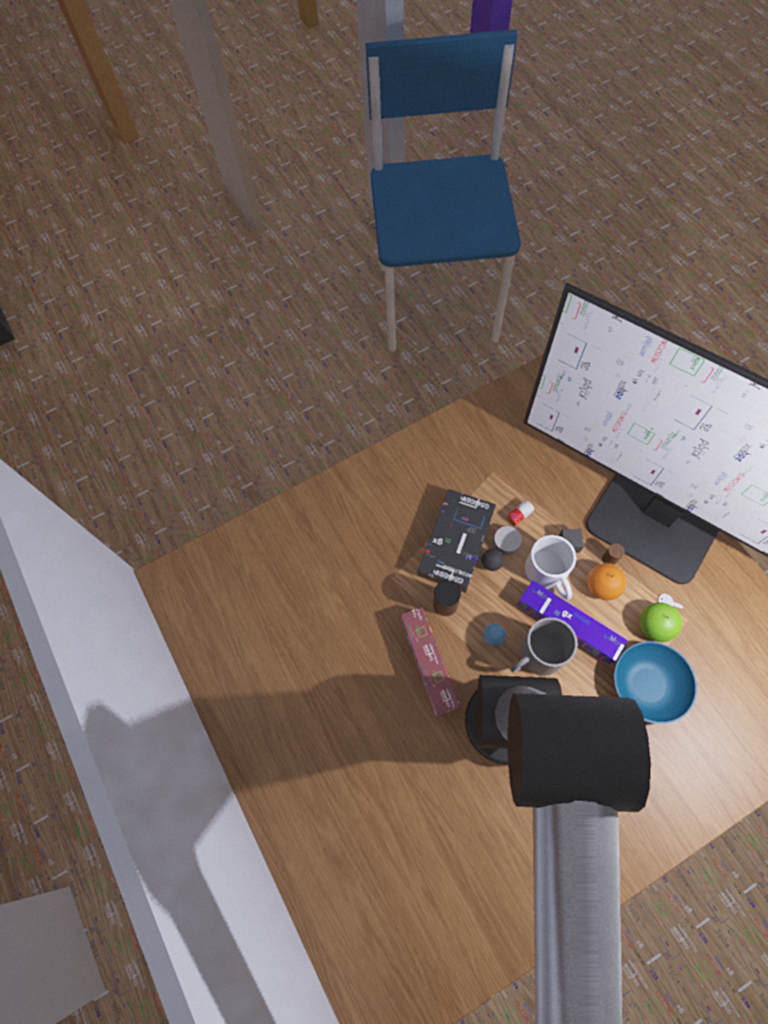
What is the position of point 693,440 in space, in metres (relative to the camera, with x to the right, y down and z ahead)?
(0.477, -0.110, 1.046)

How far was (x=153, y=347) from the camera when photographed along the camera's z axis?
253.6cm

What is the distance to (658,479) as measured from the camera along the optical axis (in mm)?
1182

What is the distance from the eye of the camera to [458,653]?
1.24m

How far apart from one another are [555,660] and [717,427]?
0.49 meters

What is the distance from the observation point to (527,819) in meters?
1.13

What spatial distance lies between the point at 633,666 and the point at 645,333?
1.964 feet

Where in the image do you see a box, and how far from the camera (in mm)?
[429, 662], 1193 mm

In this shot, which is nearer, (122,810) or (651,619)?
(122,810)

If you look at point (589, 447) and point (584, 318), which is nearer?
point (584, 318)

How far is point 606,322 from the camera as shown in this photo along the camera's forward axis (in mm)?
955

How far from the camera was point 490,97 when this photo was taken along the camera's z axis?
202.7 centimetres

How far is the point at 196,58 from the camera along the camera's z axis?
222.3 cm

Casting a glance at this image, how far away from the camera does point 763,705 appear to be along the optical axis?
1184 mm

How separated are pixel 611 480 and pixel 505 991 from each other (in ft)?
4.41

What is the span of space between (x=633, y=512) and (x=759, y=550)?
0.23 meters

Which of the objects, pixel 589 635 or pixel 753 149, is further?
pixel 753 149

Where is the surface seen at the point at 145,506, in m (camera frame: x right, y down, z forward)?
(-0.803, -0.019, 2.284)

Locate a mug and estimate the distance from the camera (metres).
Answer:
(551, 562), 1.293 metres
